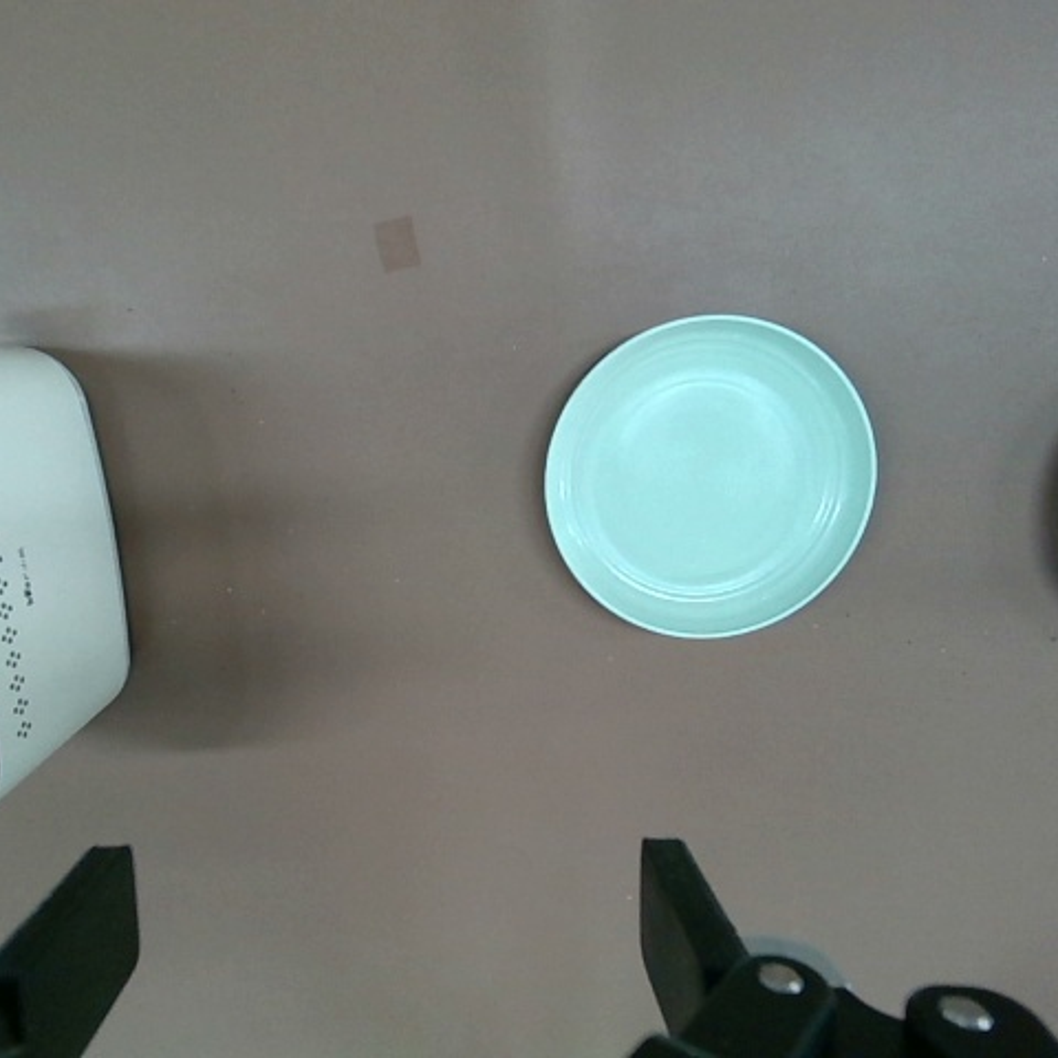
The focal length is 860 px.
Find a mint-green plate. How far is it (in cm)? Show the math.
Pixel: (713, 452)
Edges: (547, 476), (873, 476)
Apparent size = 873 - 547 = 326 px
Real size ≈ 19.8 cm
Distance = focal length × real size / apparent size = 860 × 19.8 / 326 = 52.2 cm
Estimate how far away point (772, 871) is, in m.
0.596
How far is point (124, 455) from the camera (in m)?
0.563
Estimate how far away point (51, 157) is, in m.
0.525
